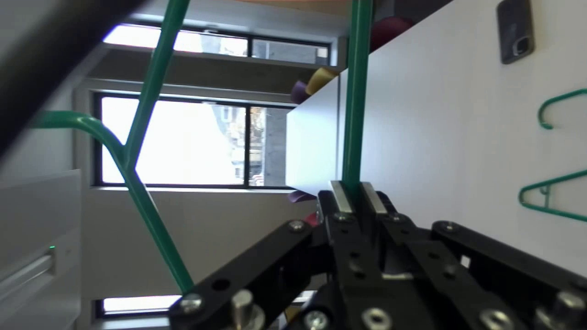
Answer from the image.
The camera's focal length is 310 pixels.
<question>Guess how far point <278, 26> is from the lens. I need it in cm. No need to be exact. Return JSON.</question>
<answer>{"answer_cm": 321}</answer>
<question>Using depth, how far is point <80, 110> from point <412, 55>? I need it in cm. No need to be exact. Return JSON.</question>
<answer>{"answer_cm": 306}</answer>
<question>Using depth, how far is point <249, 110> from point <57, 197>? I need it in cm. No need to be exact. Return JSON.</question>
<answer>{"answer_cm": 204}</answer>
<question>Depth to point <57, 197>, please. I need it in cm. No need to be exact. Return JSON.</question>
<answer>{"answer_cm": 189}</answer>
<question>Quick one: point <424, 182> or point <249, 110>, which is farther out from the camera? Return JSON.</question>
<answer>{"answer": "point <249, 110>"}</answer>
